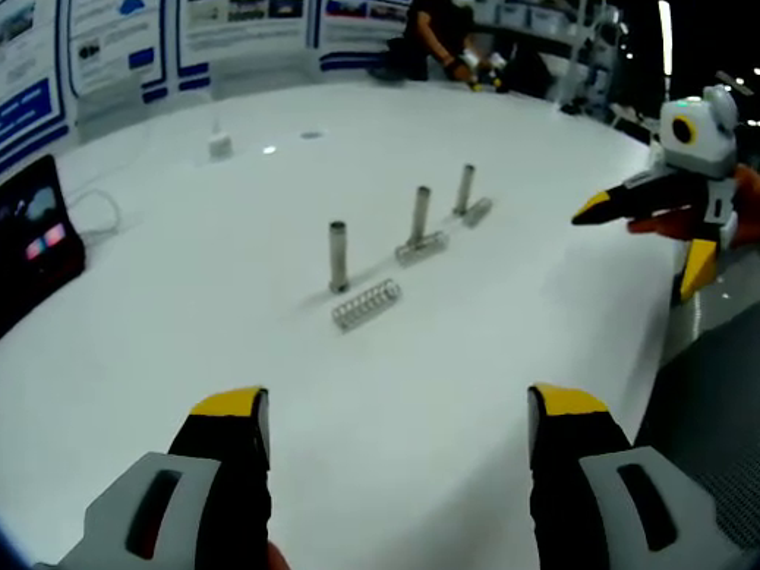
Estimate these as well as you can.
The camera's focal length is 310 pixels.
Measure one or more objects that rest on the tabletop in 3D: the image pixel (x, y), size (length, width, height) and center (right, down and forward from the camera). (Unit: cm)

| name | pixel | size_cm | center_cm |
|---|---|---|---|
| metal cylinder | [338, 279] | [1.2, 0.5, 5.8] | [-3.0, -1.6, 22.1] |

